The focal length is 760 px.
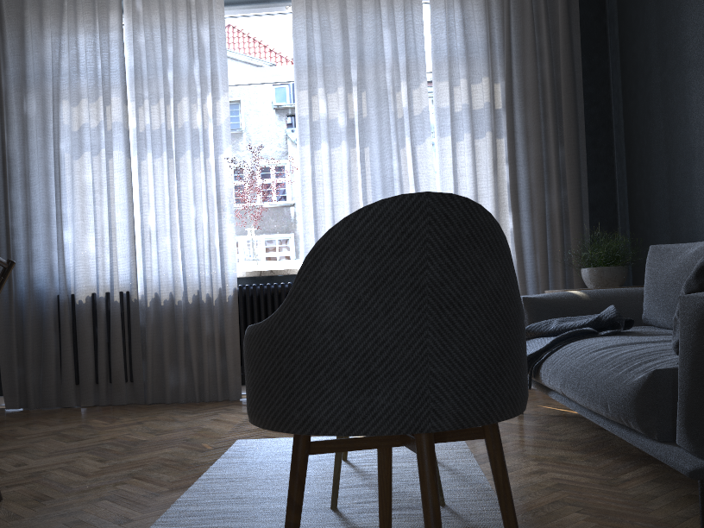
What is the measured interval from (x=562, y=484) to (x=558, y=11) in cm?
348

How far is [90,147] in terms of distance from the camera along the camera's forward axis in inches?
199

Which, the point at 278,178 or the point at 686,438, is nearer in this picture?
the point at 686,438

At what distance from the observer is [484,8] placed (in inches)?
195

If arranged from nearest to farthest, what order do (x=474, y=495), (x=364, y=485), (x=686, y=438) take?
(x=686, y=438)
(x=474, y=495)
(x=364, y=485)

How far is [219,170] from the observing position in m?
4.93

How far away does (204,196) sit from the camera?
16.3 ft

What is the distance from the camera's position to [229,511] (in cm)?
225

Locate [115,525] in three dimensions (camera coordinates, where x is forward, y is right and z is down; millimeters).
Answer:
(2170, -682, 754)

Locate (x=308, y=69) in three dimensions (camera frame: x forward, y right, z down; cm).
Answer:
(493, -28, -124)

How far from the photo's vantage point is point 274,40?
539 centimetres

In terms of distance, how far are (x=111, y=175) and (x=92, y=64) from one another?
75 centimetres

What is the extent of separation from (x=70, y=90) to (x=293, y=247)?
5.88 feet

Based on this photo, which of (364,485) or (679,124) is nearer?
(364,485)

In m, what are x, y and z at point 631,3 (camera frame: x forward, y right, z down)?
(4.63, 1.66, -1.55)

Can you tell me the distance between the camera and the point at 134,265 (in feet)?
16.2

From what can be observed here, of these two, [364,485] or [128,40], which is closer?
[364,485]

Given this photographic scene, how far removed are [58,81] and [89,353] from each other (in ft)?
5.88

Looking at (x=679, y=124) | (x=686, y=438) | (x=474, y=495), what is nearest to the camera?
(x=686, y=438)

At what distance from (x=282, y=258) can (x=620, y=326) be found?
2775 mm

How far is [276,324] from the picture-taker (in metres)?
1.54

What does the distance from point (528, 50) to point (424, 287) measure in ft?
12.6

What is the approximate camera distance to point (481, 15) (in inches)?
195
